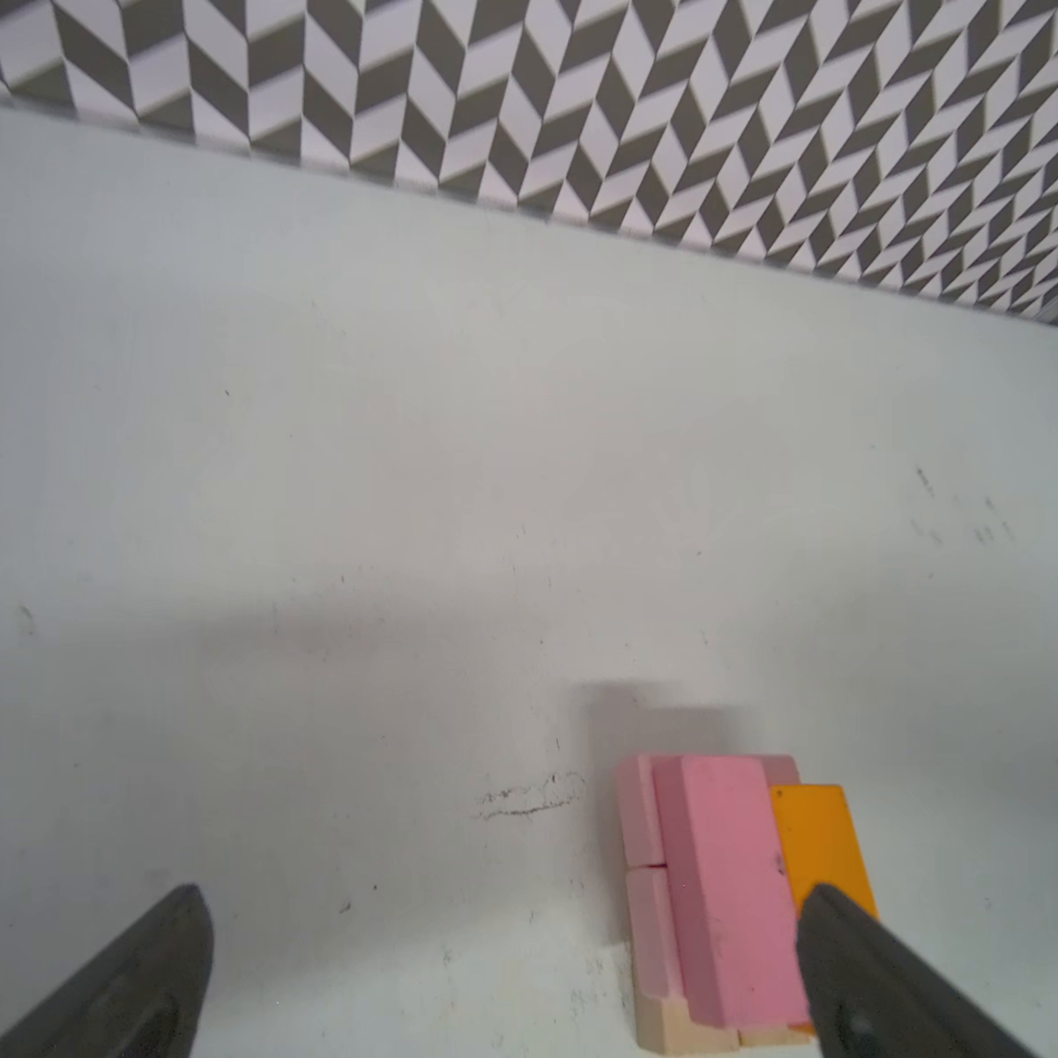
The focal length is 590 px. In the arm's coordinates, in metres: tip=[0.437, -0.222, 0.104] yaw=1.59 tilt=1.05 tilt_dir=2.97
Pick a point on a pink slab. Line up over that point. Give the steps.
Pink slab: at (735, 920)
Where the gripper would land: (392, 936)
Error right in the picture ≈ 0.079 m
Error up in the picture ≈ 0.003 m
Picture right, in the arm's axes = (cos(yaw), sin(yaw)) = (cos(1.59), sin(1.59)) = (-0.019, 1.000)
Picture up, in the arm's axes = (-sin(yaw), cos(yaw)) = (-1.000, -0.019)
Move = error right * picture right + error up * picture up = 0.079 * (-0.019, 1.000) + 0.003 * (-1.000, -0.019) = (-0.005, 0.079) m
New position = tip + move = (0.437, -0.222) + (-0.005, 0.079) = (0.432, -0.143) m
Distance to move = sqrt((-0.005)^2 + 0.079^2) = 0.079 m
Lined up already (within 0.02 m)? 0.079 >= 0.02, so no
